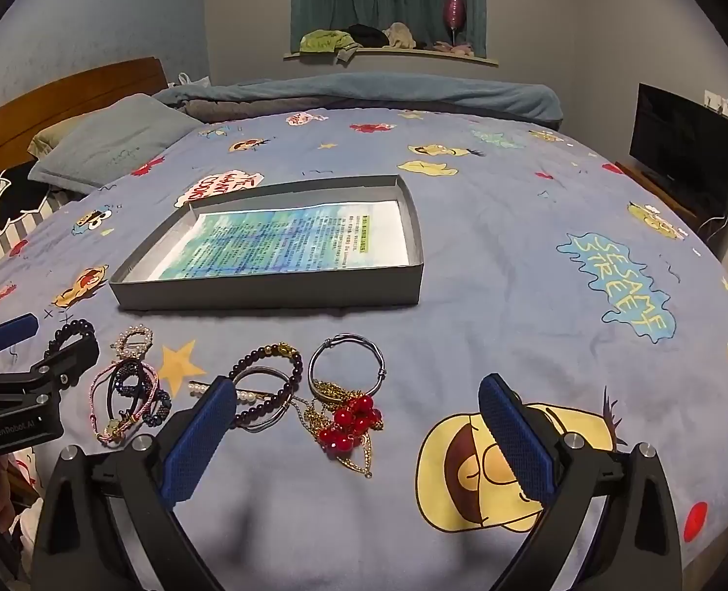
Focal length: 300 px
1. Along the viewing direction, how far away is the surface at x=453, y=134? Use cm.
~67.1 cm
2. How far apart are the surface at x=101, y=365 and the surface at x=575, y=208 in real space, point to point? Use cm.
~60.4 cm
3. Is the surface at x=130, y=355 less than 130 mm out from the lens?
no
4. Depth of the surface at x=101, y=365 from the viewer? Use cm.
~18.6 cm
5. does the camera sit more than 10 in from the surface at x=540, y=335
no
